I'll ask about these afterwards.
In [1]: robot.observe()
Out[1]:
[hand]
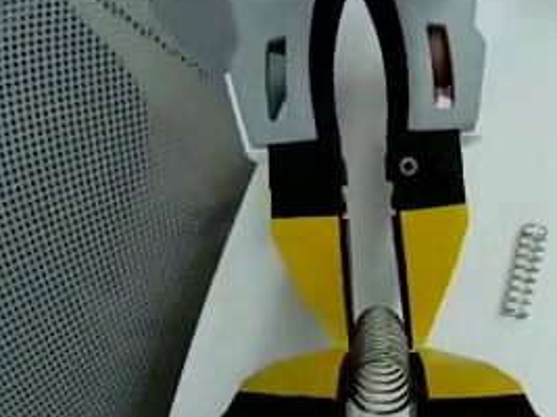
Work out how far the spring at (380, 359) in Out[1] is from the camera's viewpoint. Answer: About 118 millimetres
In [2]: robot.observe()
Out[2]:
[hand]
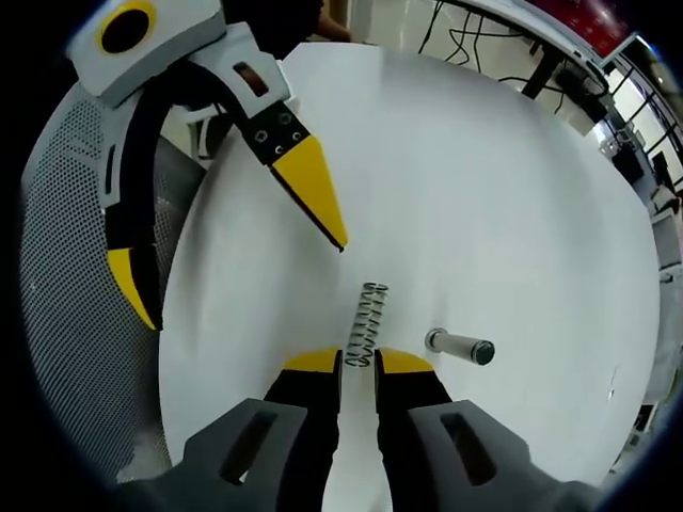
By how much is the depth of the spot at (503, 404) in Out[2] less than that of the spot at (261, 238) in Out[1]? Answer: 130 millimetres
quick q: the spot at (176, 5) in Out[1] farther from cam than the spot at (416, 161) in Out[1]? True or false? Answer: True
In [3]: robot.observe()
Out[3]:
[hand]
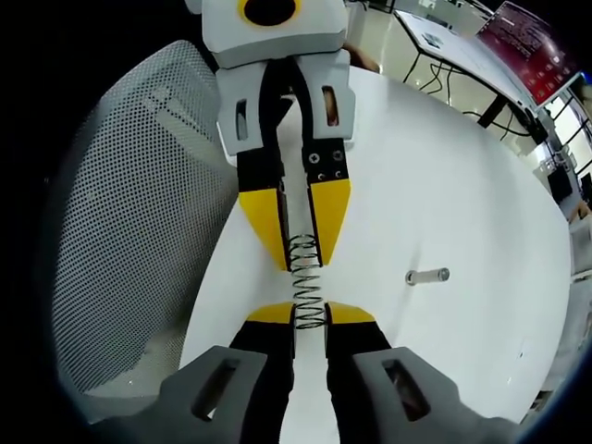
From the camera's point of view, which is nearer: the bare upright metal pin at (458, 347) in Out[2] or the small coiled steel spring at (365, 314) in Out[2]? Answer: The bare upright metal pin
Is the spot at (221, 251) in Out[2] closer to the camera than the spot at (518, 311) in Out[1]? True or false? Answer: True
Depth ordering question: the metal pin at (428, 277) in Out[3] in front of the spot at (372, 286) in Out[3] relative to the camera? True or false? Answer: True
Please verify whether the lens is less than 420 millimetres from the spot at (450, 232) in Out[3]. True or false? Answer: True
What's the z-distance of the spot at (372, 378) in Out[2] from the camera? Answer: About 122 millimetres
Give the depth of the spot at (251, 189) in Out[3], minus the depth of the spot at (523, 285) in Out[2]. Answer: -34 millimetres
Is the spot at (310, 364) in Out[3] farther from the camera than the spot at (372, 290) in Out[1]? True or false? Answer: False
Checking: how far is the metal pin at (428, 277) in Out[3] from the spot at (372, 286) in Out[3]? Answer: About 57 millimetres
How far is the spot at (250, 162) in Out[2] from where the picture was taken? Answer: About 162 millimetres
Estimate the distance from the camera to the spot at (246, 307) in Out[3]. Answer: About 169 millimetres
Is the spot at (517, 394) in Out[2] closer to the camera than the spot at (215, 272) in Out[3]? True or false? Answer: True
